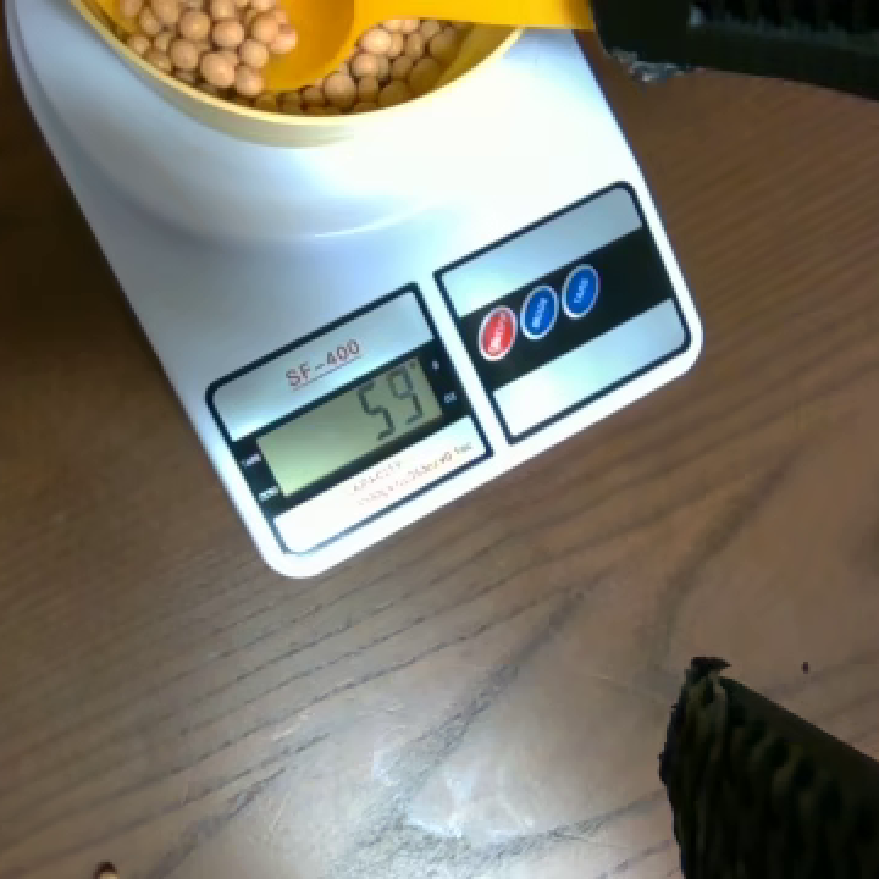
The sideways and vertical offset from the gripper's axis to the white scale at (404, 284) is 2 cm right and 1 cm up.
Along the tool axis, the pale-yellow bowl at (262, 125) sits beyond the tool tip by 13 cm.
The depth at the white scale is 22 cm.
To aim the arm at the pale-yellow bowl, jog it 1 cm left and 6 cm up.
